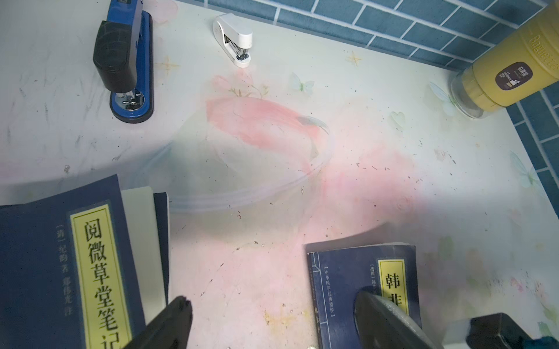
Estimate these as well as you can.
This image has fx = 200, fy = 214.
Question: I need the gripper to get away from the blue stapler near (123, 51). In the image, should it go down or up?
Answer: down

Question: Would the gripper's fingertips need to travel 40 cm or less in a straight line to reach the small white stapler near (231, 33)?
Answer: yep

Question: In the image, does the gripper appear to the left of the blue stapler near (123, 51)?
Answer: nope

